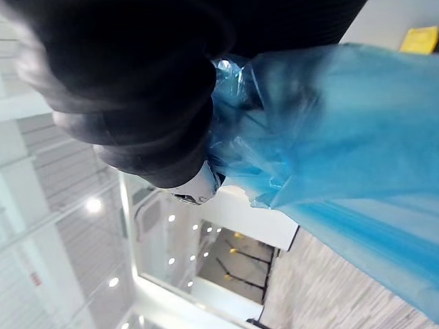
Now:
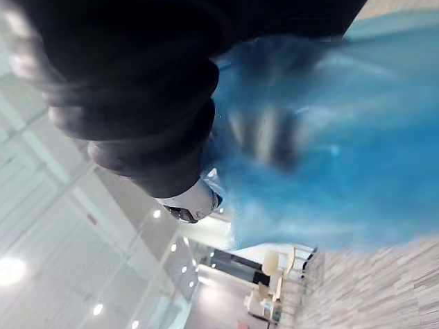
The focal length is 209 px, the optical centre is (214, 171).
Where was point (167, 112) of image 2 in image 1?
on the gripper
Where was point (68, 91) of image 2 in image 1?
on the gripper
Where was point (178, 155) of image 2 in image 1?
on the gripper
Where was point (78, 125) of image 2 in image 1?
on the gripper
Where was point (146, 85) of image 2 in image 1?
on the gripper
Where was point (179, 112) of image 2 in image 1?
on the gripper
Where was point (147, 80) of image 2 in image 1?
on the gripper
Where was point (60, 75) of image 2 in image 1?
on the gripper
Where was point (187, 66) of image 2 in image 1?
on the gripper
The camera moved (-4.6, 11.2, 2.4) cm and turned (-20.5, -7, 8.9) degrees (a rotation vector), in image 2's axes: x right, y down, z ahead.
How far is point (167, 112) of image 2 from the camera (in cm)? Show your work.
Same point in image 1: it moves with the camera, so can't triangulate
Depth: about 7.4 cm
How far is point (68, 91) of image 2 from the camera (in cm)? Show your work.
Same point in image 1: it moves with the camera, so can't triangulate
Depth: about 6.6 cm
